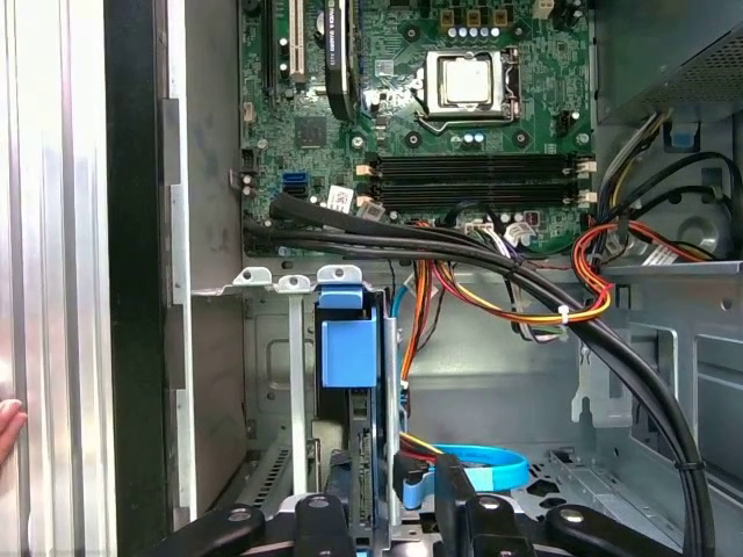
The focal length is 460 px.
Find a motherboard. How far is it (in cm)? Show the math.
Position in the image: (392, 110)
Edge pixels: (242, 126), (590, 126)
Size in pixels = 590 - 242 = 348 px
True size: about 24.4 cm
Depth = focal length * true size / size in pixels = 460 * 24.4 / 348 = 32.3 cm
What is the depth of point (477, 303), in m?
0.253
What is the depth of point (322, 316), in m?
0.181
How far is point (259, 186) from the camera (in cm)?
31.8
